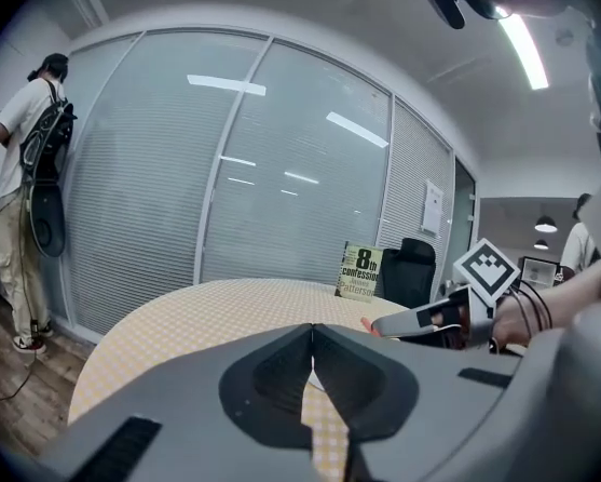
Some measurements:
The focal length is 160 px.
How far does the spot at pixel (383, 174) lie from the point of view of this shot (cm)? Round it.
107
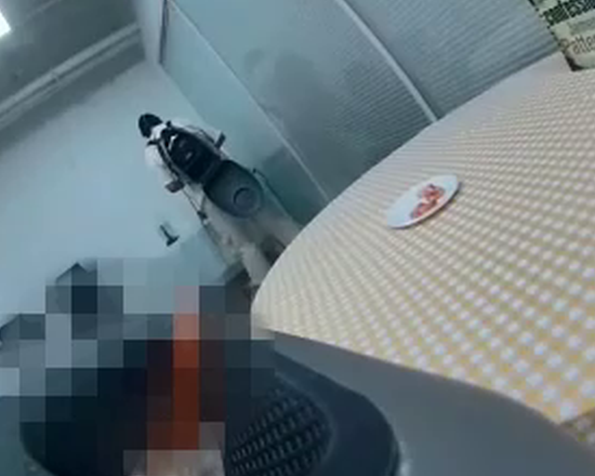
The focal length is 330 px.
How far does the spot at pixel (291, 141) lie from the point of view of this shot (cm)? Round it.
214
